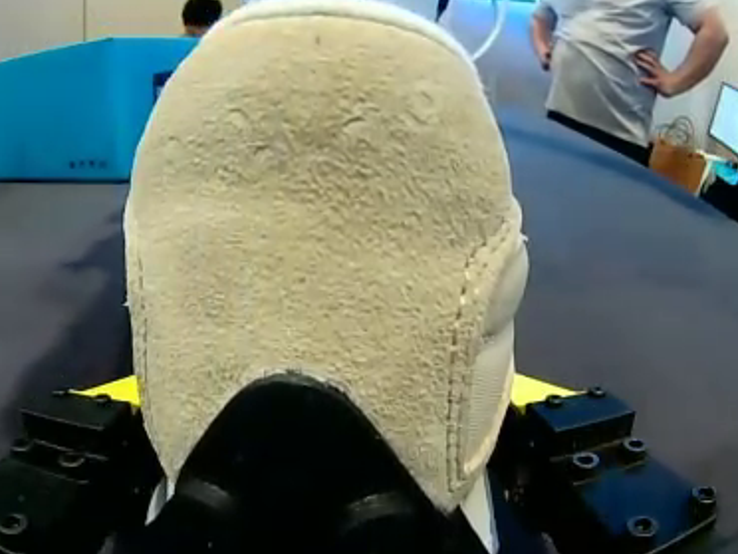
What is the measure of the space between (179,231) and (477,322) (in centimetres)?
5.2

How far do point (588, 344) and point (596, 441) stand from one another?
0.384ft

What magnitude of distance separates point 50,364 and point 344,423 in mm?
152

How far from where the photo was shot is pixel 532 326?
0.630 feet

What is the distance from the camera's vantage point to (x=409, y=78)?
0.061 m

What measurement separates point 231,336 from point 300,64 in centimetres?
4.5

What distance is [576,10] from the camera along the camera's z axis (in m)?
0.888

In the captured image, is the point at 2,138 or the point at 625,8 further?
the point at 625,8

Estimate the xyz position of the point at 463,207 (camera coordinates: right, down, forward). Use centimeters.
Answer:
(1.6, -1.1, 6.8)

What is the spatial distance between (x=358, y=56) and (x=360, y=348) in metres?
0.046

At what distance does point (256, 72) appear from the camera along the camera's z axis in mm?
59

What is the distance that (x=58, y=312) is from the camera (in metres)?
0.170

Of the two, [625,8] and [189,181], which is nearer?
[189,181]

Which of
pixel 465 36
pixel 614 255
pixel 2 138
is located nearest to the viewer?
pixel 614 255

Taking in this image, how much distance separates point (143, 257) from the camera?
68 mm

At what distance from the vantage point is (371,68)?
0.196 ft

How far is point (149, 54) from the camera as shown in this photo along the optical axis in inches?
13.70

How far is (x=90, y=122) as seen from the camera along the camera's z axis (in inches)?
12.25

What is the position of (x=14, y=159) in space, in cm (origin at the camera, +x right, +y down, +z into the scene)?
(-38.8, -11.2, 32.6)

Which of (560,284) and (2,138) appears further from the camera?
(2,138)

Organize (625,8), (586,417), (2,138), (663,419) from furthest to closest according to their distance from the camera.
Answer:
(625,8), (2,138), (663,419), (586,417)

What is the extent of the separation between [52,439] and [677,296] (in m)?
0.295

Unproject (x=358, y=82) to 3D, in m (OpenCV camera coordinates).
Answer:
(-0.001, -0.030, 0.060)
